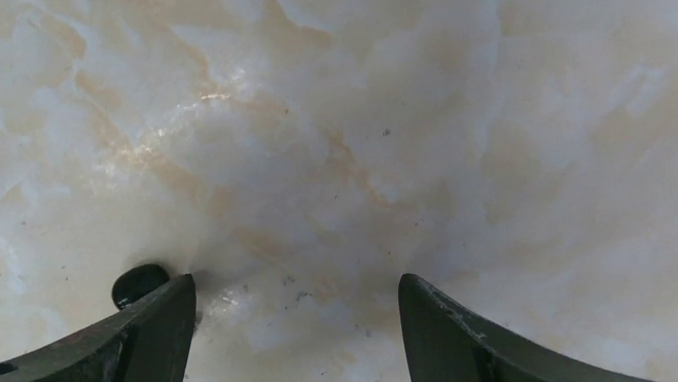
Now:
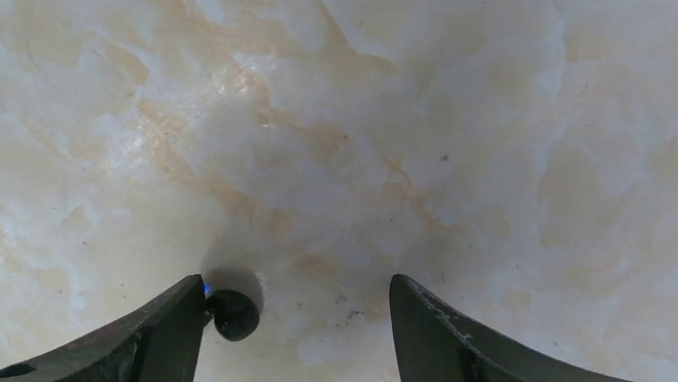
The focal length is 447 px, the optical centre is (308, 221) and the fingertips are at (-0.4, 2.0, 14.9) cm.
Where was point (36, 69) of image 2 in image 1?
out of view
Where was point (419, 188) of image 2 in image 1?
[362, 164]
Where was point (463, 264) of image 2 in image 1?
[409, 242]
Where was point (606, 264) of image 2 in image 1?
[551, 241]
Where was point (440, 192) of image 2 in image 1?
[384, 167]
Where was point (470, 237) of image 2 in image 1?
[415, 214]
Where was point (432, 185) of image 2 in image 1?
[375, 160]
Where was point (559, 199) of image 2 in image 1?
[501, 174]
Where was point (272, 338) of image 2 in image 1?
[219, 322]
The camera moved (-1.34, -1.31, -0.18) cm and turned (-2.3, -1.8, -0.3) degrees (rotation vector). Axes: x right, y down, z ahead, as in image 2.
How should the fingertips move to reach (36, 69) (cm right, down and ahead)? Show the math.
In image 1: out of view, so can't triangulate
Depth ≈ 13.0 cm
Right of the camera = (x − centre x) × depth / focal length = (36 − 308) × 13.0 / 447 = -7.9 cm
Down from the camera = (y − centre y) × depth / focal length = (69 − 221) × 13.0 / 447 = -4.4 cm
From the fingertips = (right, down, depth) − fingertips = (-7.9, -4.4, 13.0) − (-0.4, 2.0, 14.9) = (-7.5, -6.4, -1.9) cm
Would closing now pinch that exact spot? no
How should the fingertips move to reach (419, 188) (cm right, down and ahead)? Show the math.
In image 1: (362, 164)
Lens distortion: small
Corrected for the turn = (362, 164) rotated by (2.3, 1.8, 0.3) degrees = (377, 146)
Disparity in x = 377 − 419 = -42 px
Pixels from centre = 377 − 308 = 69 px
Depth = (focal length × move right − pixels from centre × move ahead) / disparity = (447 × (-1.34) − 69 × (-0.18)) / (-42) = (-598.98 − (-12.42)) / (-42) = -586.56 / (-42) = 14.0 cm
Right of the camera = (x − centre x) × depth / focal length = (419 − 308) × 14.0 / 447 = 3.5 cm
Down from the camera = (y − centre y) × depth / focal length = (188 − 221) × 14.0 / 447 = -1.0 cm
From the fingertips = (right, down, depth) − fingertips = (3.5, -1.0, 14.0) − (-0.4, 2.0, 14.9) = (3.9, -3.0, -0.9) cm
Would closing now pinch that exact spot? no
